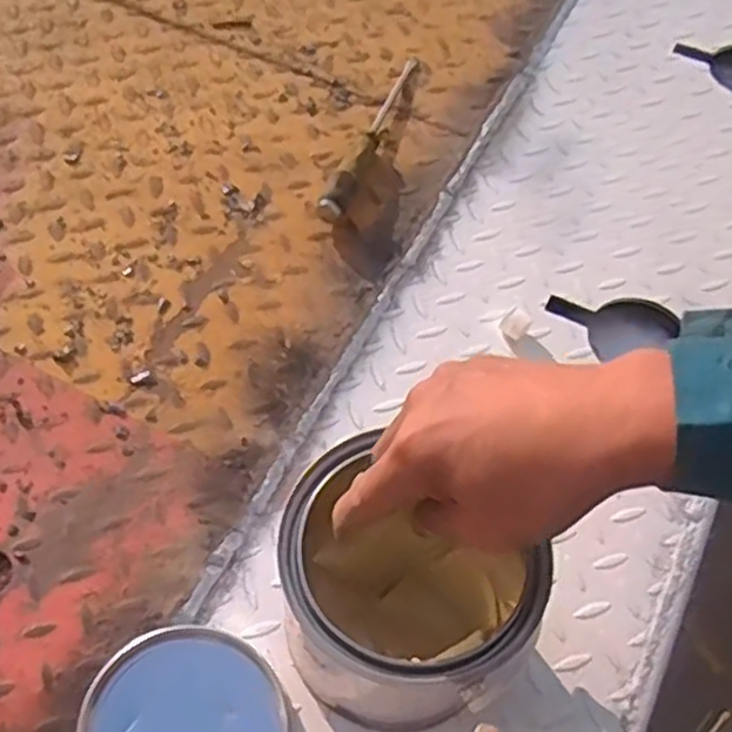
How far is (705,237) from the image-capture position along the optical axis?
0.78m

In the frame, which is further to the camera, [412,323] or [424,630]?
[412,323]

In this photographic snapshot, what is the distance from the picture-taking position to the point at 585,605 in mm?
582

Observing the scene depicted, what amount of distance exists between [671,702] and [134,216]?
48.84 inches

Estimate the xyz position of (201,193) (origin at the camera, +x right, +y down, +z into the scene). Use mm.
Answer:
(-159, -166, 772)

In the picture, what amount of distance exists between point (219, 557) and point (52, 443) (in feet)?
0.55

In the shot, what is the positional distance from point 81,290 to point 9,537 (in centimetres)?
23.1

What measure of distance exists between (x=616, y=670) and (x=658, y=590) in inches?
2.77

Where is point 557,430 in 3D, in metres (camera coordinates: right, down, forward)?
(0.082, 0.028, 0.351)

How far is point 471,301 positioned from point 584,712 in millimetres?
352

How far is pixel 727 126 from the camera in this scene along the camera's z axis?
87.1 cm

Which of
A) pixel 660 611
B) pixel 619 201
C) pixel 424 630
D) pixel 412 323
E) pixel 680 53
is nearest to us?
pixel 424 630

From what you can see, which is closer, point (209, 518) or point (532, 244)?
point (209, 518)

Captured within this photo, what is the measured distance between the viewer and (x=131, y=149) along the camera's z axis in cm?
79.7

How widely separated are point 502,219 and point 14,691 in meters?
0.57

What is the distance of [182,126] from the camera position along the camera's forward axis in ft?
2.69

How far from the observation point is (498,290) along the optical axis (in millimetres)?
738

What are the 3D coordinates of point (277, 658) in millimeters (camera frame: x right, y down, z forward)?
(-61, 203, 541)

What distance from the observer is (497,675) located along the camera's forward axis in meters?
0.43

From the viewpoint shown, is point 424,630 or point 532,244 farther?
point 532,244

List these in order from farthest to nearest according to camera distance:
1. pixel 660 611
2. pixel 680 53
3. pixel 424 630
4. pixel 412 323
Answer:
pixel 680 53
pixel 412 323
pixel 660 611
pixel 424 630

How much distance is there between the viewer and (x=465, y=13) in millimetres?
951

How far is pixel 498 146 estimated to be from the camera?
0.84 meters
